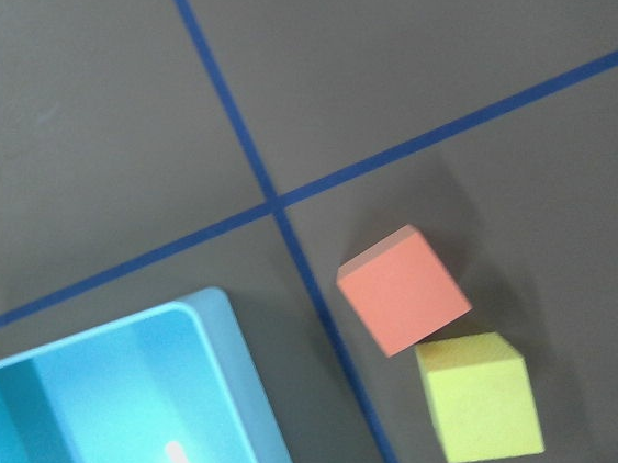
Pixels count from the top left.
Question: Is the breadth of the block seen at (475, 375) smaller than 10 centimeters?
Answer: yep

